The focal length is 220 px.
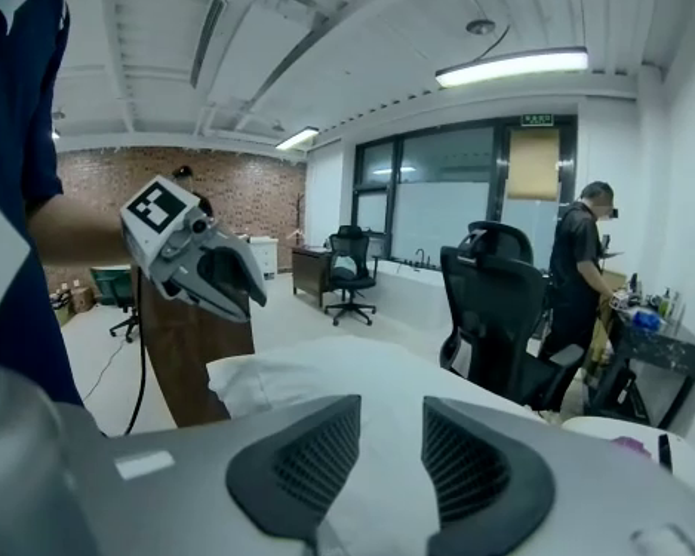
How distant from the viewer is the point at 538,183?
1.812m

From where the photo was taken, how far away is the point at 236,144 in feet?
12.385

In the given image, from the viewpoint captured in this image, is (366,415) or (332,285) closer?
(366,415)

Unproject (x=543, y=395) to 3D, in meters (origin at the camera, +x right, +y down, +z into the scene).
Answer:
(0.809, 0.504, 0.646)

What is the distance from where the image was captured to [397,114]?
106.70 inches

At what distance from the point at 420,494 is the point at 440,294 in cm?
226.1

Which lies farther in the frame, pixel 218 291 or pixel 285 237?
pixel 285 237

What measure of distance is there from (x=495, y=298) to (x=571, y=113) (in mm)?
2620

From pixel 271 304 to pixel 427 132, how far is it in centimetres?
335.4

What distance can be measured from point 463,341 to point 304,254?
2.698 m

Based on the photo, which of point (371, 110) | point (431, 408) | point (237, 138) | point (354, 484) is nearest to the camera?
point (431, 408)

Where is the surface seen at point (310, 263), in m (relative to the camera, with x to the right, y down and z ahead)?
(-0.512, -0.204, 3.117)

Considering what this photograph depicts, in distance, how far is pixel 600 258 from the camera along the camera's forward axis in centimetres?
76.1

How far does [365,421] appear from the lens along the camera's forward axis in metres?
0.227

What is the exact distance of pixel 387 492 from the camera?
15.0 cm

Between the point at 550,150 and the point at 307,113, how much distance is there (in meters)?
3.467

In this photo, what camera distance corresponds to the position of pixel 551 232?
5.829ft

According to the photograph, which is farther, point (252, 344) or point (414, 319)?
point (414, 319)

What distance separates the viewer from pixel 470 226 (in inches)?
30.58

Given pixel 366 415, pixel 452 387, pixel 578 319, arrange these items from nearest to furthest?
pixel 366 415, pixel 452 387, pixel 578 319

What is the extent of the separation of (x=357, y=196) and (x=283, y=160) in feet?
6.187

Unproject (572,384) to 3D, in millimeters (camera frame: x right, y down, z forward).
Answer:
(1817, 891, 1143)

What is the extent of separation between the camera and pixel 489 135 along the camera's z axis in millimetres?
2155
